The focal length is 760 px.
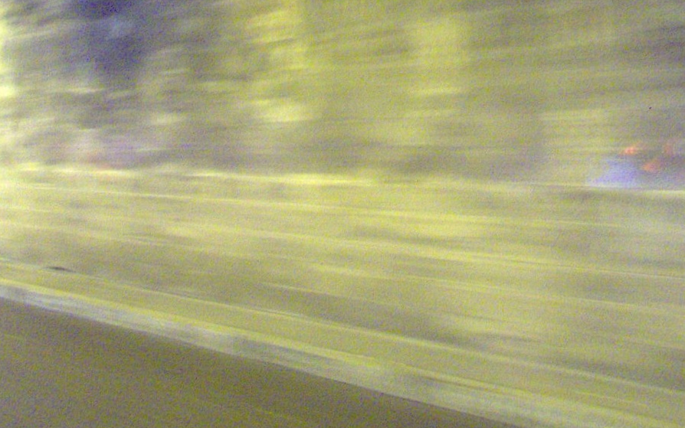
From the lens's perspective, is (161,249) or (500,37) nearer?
(500,37)

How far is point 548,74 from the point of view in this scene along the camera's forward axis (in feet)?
15.2

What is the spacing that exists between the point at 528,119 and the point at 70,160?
507 cm

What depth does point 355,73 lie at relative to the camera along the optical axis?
5553mm

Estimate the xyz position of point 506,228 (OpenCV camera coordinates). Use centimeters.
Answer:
(101, 8, 485)

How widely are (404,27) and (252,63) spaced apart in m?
1.52

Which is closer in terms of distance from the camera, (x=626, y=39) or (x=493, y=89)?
(x=626, y=39)

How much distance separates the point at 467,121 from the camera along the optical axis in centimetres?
502

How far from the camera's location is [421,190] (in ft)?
17.2

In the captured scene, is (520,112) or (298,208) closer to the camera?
(520,112)

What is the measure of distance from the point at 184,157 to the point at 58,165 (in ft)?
6.73

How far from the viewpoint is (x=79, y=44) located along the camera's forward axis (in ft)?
25.6

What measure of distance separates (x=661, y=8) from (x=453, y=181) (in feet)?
5.23

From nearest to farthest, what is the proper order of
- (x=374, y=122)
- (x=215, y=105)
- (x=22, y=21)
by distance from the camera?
(x=374, y=122), (x=215, y=105), (x=22, y=21)

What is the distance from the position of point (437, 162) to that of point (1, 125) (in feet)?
19.7

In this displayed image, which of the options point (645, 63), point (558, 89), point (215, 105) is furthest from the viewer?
point (215, 105)

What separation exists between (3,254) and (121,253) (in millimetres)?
2299

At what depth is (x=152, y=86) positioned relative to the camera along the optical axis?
701 cm

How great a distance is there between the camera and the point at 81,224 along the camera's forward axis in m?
7.81

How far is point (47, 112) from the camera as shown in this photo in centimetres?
817

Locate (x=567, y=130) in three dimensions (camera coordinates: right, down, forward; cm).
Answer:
(132, -49, 459)

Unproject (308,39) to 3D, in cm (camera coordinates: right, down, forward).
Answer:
(-27, -132, 584)

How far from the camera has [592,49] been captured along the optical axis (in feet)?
14.7
